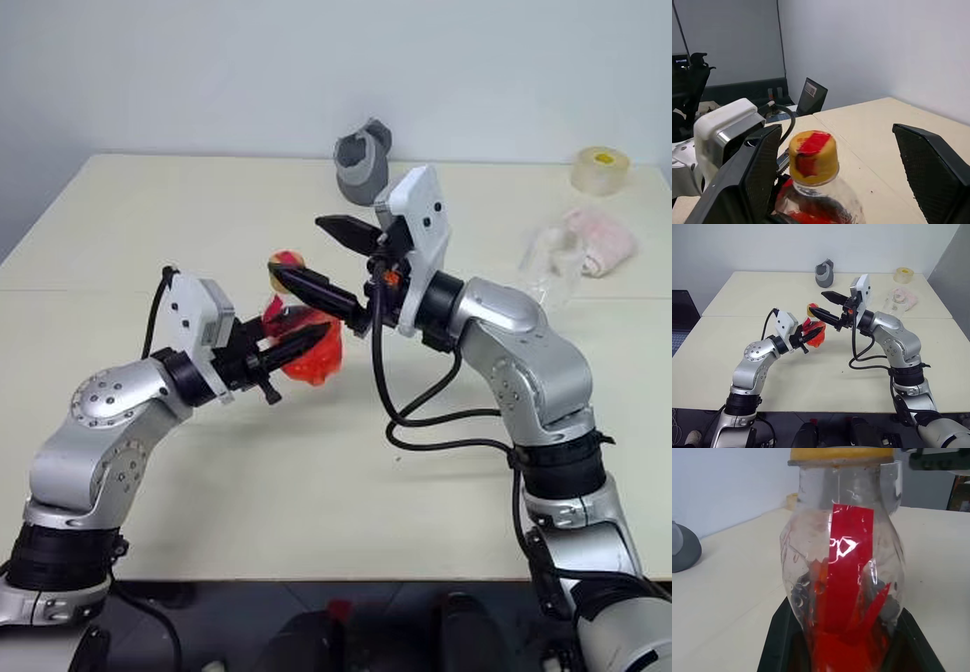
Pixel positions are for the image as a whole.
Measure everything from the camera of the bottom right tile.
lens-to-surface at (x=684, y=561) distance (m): 0.382
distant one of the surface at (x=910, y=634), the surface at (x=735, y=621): surface at (x=735, y=621)
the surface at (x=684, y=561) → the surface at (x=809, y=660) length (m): 0.429
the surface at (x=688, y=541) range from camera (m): 0.377
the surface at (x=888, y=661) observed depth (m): 0.066
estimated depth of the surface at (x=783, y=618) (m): 0.066
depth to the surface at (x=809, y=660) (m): 0.062
